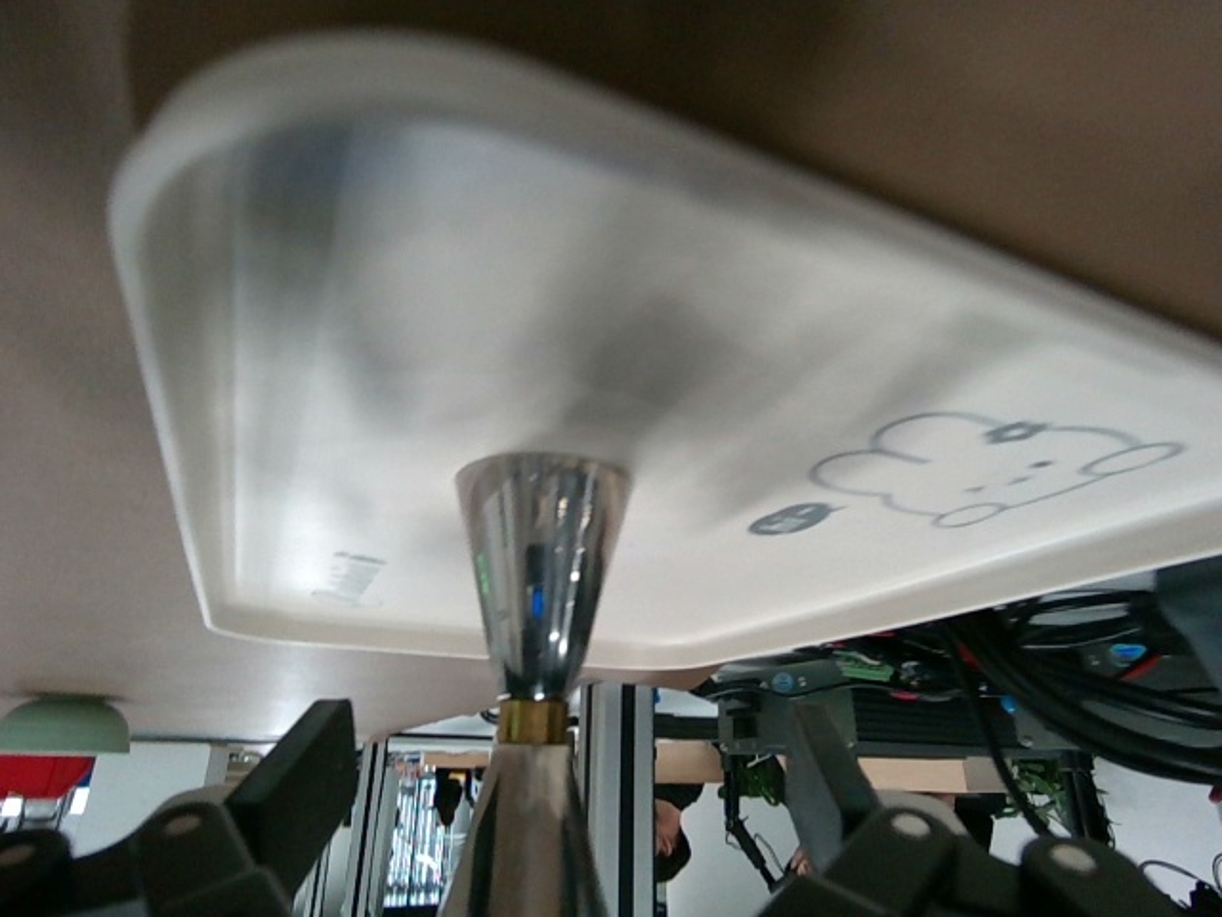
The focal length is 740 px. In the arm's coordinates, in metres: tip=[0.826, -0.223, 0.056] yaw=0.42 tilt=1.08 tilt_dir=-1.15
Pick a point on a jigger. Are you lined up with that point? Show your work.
Jigger: pixel (541, 574)
Spot straight below the gripper: (574, 507)
Gap right in the picture ≈ -0.006 m
Gap up in the picture ≈ 0.023 m (measured in the arm's xy plane; from this camera angle, the point appears below the landing spot)
Picture right, in the arm's axes = (cos(yaw), sin(yaw)) = (cos(0.42), sin(0.42)) = (0.913, 0.408)
Picture up, in the arm's axes = (-sin(yaw), cos(yaw)) = (-0.408, 0.913)
Move = gap right × picture right + gap up × picture up = -0.006 × (0.913, 0.408) + 0.023 × (-0.408, 0.913) = (-0.015, 0.019) m
Goal = tip + move = (0.826, -0.223) + (-0.015, 0.019) = (0.811, -0.204) m
Length of the move = √((-0.015)² + 0.019²) = 0.024 m
Lined up (within 0.02 m)? 0.024 ≥ 0.02, so no
